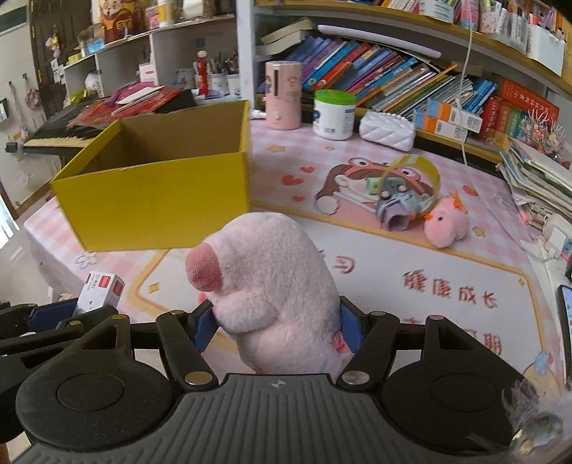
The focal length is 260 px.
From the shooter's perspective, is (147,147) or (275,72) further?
(275,72)

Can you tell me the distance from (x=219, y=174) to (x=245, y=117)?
0.385 feet

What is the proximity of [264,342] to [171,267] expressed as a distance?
0.697ft

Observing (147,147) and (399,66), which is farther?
(399,66)

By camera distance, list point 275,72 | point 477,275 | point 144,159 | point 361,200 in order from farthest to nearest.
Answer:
point 275,72 → point 144,159 → point 361,200 → point 477,275

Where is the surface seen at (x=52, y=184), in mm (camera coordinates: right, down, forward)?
(-259, -61, 223)

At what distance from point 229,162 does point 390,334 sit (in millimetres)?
205

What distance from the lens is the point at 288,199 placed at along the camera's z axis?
38.1cm

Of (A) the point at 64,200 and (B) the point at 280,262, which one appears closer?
(B) the point at 280,262

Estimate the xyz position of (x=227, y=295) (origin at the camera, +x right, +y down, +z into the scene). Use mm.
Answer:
(-20, 24, 108)

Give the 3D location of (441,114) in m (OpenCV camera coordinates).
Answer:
(0.391, -0.291, 0.497)

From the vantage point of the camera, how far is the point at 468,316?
23.0cm

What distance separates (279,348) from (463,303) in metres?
0.253

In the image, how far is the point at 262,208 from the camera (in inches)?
14.43

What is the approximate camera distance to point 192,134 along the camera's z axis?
0.412m

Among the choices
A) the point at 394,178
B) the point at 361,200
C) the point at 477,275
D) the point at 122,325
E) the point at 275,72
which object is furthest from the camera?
the point at 275,72

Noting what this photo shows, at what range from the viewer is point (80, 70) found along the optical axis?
93.1cm

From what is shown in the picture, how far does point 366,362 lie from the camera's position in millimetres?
63

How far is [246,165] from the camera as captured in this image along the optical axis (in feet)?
0.796

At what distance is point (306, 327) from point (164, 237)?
0.774 feet

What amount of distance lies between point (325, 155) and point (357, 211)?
0.569 feet

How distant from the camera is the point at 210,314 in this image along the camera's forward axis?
0.360ft

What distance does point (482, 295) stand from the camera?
0.248 meters
